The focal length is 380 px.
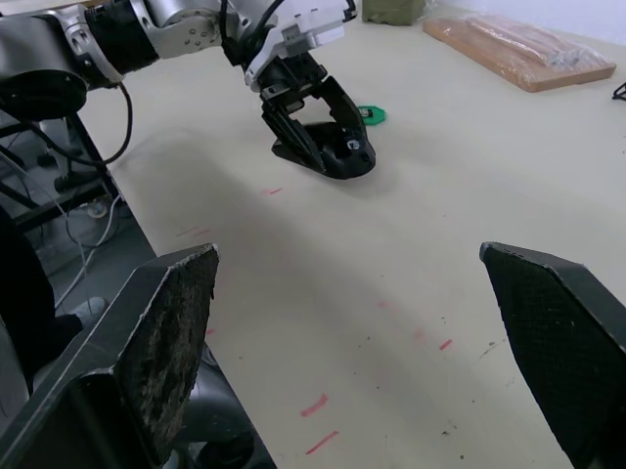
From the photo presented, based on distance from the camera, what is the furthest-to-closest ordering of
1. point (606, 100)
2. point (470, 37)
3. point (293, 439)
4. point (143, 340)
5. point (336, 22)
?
point (470, 37), point (606, 100), point (336, 22), point (293, 439), point (143, 340)

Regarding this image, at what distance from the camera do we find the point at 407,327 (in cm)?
27.4

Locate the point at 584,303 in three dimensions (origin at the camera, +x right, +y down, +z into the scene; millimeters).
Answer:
(47, 12, 65)

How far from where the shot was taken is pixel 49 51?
1.072 ft

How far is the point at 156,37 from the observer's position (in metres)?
0.349

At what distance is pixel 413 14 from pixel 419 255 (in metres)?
0.650

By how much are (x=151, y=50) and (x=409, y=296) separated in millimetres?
325

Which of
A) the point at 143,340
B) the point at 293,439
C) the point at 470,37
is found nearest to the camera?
the point at 143,340

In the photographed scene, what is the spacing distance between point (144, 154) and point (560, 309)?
0.488 m

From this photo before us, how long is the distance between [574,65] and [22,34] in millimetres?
661

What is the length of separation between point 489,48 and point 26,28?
2.041 ft

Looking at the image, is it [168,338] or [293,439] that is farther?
[293,439]

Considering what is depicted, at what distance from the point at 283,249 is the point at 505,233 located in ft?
0.642

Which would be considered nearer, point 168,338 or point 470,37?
point 168,338

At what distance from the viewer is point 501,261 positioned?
0.306 feet

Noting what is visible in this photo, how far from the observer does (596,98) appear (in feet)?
1.670

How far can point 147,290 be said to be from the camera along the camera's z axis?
6.6 cm

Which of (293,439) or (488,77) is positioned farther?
(488,77)

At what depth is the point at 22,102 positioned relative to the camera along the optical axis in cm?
33.4

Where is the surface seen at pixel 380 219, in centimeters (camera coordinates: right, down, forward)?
(6.4, -1.1, 35.4)

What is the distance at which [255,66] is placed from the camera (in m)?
0.347

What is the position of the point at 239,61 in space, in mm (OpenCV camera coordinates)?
(-70, -168, 374)

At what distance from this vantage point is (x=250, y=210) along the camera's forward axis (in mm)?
378
